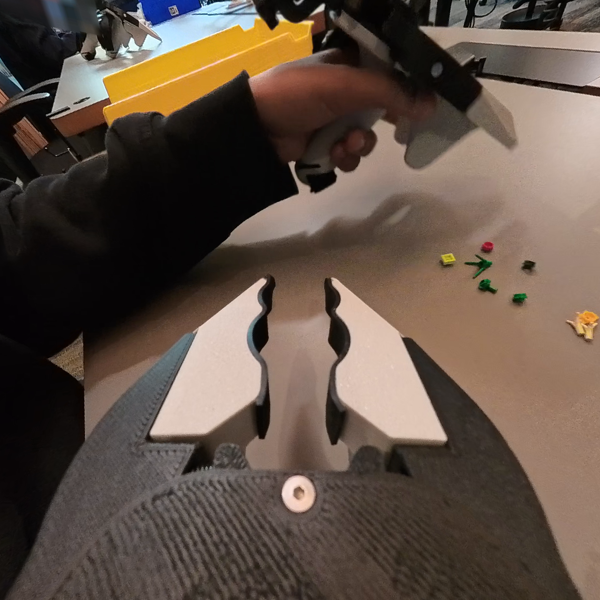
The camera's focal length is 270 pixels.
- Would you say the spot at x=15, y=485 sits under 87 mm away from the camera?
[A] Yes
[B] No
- B
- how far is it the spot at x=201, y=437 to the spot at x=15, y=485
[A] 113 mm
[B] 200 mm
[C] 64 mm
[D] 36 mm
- B
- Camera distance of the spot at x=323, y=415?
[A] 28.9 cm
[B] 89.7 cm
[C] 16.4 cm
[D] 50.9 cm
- C
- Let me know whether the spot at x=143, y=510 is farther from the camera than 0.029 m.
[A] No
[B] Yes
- B
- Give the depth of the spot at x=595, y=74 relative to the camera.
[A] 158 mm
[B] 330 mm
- B
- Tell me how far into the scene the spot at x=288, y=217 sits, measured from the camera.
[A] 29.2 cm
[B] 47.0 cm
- A
